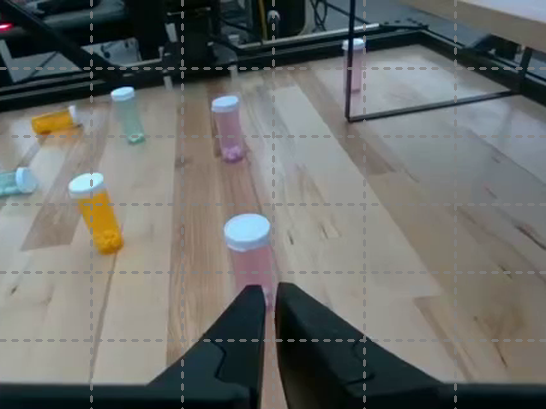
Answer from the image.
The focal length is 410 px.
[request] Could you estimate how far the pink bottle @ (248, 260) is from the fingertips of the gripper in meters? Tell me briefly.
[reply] Distance from the fingertips to the pink bottle @ (248, 260): 0.123 m.
